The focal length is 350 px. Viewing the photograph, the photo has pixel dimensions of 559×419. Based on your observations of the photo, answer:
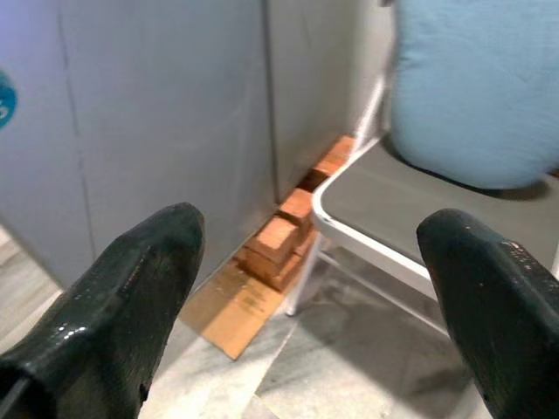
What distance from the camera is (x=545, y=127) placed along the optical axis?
49.2cm

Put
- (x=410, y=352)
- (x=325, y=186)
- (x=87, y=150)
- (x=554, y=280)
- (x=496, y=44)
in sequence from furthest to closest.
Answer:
(x=410, y=352)
(x=325, y=186)
(x=496, y=44)
(x=87, y=150)
(x=554, y=280)

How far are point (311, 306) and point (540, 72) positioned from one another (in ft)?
2.18

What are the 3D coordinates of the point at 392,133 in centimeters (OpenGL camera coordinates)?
(20.9, 13.7, -64.8)

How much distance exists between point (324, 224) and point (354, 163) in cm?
16.3

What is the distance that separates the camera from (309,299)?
0.91m

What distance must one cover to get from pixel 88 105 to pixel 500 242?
412mm

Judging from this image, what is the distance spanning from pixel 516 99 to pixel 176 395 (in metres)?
0.85

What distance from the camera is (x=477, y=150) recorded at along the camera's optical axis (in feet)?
1.80

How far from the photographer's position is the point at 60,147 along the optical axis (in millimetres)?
373

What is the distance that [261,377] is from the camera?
796 millimetres

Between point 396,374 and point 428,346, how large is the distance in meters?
0.10

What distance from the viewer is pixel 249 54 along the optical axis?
55.7 centimetres

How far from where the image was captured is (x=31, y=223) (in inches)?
15.17

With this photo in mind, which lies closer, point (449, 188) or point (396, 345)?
point (449, 188)

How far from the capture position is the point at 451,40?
0.53 metres

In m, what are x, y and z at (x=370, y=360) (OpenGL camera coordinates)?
(0.209, -0.351, -0.803)

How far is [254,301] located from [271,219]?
0.23 m

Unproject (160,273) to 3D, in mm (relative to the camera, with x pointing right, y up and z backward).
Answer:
(-25, -14, -74)

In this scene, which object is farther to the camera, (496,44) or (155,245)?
(496,44)

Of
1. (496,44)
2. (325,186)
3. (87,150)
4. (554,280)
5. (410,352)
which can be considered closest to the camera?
(554,280)

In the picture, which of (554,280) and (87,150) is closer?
(554,280)

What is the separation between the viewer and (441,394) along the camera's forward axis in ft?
2.50
